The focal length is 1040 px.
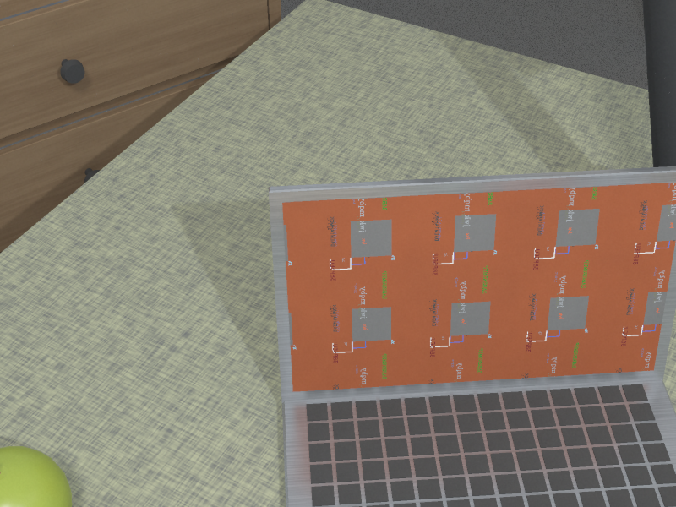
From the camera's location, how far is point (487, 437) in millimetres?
774

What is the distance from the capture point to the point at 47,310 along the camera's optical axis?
0.90 m

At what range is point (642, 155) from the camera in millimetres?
1051

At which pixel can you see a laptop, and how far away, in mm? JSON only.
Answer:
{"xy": [477, 340], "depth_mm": 785}

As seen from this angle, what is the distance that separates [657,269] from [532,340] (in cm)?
10.6

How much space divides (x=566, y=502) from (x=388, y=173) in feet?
1.34

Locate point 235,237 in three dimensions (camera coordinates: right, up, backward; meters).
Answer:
(-0.095, 0.015, -0.963)

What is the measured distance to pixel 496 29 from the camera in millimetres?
2639

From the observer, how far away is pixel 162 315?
35.01 inches

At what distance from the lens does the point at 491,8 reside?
8.918 ft

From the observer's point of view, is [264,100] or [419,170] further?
[264,100]

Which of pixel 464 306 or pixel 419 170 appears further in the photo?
pixel 419 170

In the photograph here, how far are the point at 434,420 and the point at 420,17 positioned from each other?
2.05 meters

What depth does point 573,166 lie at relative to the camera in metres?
1.04

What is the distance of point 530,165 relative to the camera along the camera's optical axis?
104.0 cm

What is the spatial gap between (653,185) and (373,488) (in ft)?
0.96

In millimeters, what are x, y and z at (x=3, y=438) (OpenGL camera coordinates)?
(-256, -142, -793)

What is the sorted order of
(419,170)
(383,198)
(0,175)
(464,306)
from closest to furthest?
(383,198) < (464,306) < (419,170) < (0,175)
